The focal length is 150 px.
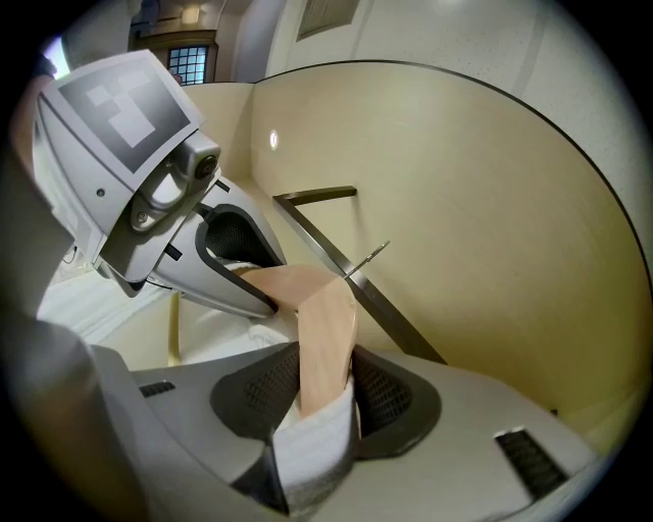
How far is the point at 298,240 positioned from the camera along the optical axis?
0.565 meters

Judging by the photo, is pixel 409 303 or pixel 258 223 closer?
pixel 258 223

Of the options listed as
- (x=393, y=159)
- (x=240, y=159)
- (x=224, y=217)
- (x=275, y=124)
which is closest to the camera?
(x=224, y=217)

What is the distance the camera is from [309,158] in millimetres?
429

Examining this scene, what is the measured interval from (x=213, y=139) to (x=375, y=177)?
2.989ft

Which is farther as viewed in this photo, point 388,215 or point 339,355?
point 388,215

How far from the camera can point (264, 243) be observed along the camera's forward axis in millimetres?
131

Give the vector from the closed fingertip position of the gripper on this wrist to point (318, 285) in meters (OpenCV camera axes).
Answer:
(0.000, -0.036, 0.006)

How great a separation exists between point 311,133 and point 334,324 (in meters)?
0.514

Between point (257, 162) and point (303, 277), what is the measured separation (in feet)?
3.068

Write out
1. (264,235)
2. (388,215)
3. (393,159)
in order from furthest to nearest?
(388,215) > (393,159) > (264,235)

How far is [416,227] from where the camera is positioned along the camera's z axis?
0.277 meters

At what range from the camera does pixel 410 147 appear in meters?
0.220

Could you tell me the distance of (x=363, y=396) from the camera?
0.268 ft

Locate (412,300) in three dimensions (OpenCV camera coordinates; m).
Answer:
(0.204, 0.090, 0.341)

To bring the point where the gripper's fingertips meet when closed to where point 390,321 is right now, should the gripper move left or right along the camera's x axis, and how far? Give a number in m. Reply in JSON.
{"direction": "right", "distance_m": 0.062}

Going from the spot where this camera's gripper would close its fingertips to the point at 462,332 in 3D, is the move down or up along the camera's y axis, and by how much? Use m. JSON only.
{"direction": "down", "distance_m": 0.102}

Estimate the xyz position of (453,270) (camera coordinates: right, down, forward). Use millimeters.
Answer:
(238, 15, 246)

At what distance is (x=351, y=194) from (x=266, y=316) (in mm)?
321

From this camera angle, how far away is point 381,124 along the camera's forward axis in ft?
0.777

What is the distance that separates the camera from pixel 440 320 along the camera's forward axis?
29.8 centimetres

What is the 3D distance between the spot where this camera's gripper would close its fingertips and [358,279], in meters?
0.069

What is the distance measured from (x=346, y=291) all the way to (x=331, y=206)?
1.251 ft

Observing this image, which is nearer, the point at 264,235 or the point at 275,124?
the point at 264,235

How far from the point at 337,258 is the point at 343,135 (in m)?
0.338

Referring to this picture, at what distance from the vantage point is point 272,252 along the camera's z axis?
138 millimetres

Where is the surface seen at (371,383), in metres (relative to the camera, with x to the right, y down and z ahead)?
(0.025, 0.071, 0.075)
